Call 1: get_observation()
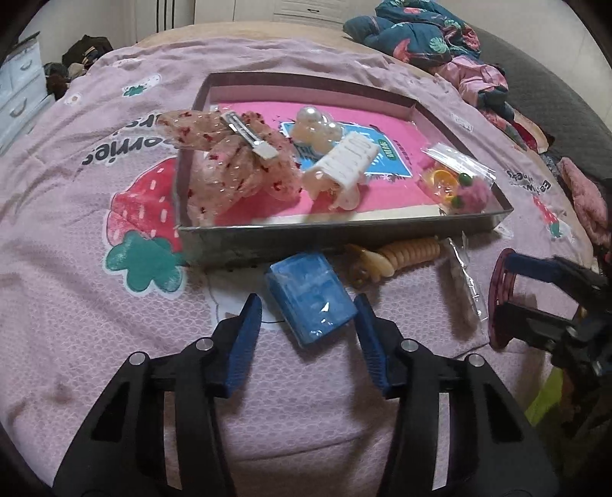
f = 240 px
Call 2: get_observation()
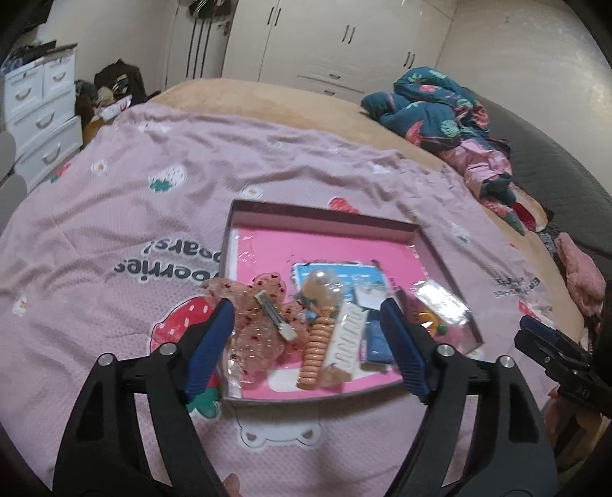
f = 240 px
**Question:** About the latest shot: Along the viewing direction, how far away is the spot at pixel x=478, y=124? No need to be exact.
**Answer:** Seen from the camera, the spot at pixel x=478, y=124 lies at a depth of 101 cm.

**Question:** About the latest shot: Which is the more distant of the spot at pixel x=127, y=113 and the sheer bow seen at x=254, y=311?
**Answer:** Given the spot at pixel x=127, y=113 and the sheer bow seen at x=254, y=311, the farther one from the lens is the spot at pixel x=127, y=113.

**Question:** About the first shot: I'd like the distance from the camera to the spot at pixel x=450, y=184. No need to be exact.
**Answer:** The range from the camera to the spot at pixel x=450, y=184 is 21 cm.

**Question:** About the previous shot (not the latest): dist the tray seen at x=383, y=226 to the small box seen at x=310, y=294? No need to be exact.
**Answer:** In the real scene, the tray seen at x=383, y=226 and the small box seen at x=310, y=294 are separated by 5 cm, point to point.

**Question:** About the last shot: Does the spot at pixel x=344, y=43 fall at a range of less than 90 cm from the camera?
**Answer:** no

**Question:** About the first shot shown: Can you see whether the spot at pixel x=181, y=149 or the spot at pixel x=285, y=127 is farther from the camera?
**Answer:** Between the spot at pixel x=181, y=149 and the spot at pixel x=285, y=127, the greater distance from the camera belongs to the spot at pixel x=285, y=127.

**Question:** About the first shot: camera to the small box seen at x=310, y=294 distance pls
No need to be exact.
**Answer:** The distance between the lens and the small box seen at x=310, y=294 is 11 cm.

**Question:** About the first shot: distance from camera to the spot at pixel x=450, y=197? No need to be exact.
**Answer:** In camera coordinates, the spot at pixel x=450, y=197 has a depth of 20 cm.

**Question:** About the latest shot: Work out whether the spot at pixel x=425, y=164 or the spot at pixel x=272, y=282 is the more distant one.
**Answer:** Of the two, the spot at pixel x=425, y=164 and the spot at pixel x=272, y=282, the farther is the spot at pixel x=425, y=164.

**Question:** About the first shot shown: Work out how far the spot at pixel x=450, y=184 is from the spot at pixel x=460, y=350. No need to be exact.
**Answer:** A straight line from the spot at pixel x=450, y=184 to the spot at pixel x=460, y=350 would be 16 cm long.

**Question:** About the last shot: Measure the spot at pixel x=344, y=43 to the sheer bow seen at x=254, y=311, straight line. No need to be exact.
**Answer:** The direct distance between the spot at pixel x=344, y=43 and the sheer bow seen at x=254, y=311 works out to 277 cm.

